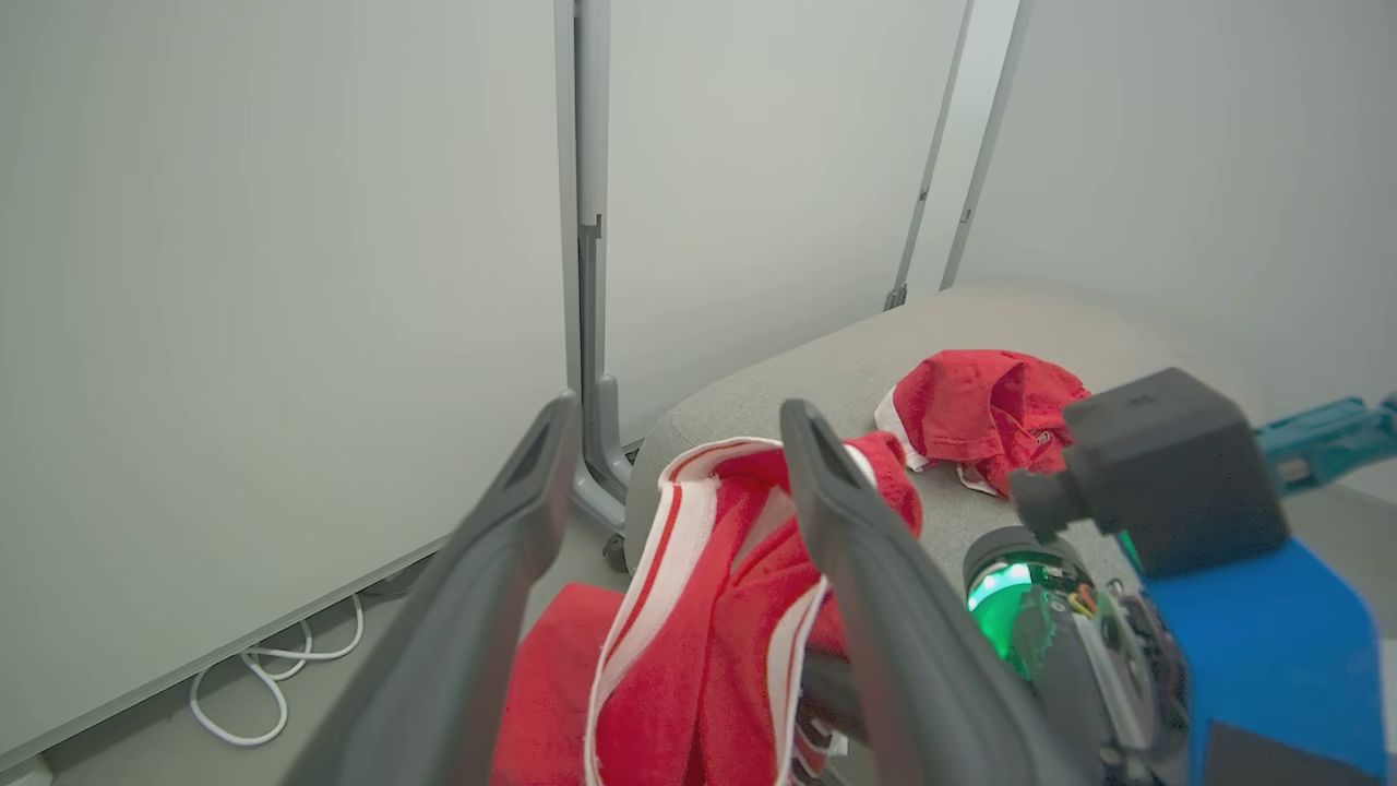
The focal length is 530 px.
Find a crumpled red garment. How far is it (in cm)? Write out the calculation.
Position in the image: (982, 408)
Endpoints: (959, 475), (1000, 351)
Size in pixels = sqrt((1000 - 959)^2 + (475 - 351)^2) = 131 px
True size ≈ 11.6 cm
Distance = focal length * true size / size in pixels = 530 * 11.6 / 131 = 46.9 cm
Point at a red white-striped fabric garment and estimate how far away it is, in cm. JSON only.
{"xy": [699, 655], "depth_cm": 14.7}
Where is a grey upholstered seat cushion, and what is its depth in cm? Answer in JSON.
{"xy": [808, 366], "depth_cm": 69.8}
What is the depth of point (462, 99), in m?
0.574
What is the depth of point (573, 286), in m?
0.779
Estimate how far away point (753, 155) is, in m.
0.938
